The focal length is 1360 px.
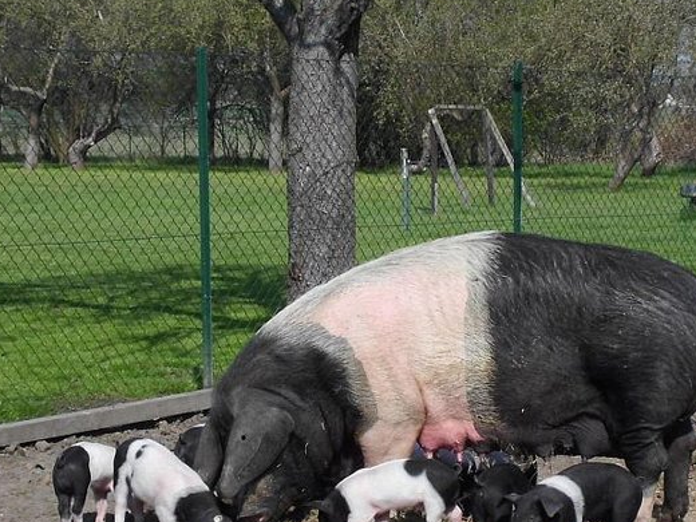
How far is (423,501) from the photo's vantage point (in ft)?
17.8

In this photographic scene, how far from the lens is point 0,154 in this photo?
889 cm

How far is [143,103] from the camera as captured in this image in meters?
8.68

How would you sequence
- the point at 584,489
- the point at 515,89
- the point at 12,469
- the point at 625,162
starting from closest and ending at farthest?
the point at 584,489 < the point at 12,469 < the point at 515,89 < the point at 625,162

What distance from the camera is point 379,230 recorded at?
13.4m

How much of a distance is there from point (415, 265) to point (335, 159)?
9.97 feet

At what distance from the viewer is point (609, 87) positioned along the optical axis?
11311 millimetres

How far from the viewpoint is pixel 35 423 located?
755cm

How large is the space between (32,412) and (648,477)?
3.91 metres

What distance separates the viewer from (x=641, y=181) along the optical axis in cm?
1103

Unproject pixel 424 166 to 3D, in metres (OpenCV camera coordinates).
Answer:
(0.79, -0.96, 13.86)

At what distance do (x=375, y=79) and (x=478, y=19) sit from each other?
2181 cm

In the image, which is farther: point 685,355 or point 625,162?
point 625,162

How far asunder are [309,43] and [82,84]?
2.13 m

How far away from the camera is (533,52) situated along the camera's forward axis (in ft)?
98.2

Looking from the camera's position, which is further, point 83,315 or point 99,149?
point 83,315

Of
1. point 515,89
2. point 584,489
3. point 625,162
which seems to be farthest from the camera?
point 625,162

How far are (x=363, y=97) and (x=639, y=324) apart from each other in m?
9.50

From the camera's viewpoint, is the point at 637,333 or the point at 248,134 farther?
the point at 248,134

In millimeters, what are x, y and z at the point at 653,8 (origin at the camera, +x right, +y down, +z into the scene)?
(6771, -5595, 29722)

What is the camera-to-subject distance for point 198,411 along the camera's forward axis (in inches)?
324

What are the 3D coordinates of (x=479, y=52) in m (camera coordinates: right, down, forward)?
(3.05, -4.83, 31.35)

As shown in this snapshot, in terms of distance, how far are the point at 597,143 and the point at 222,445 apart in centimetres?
599
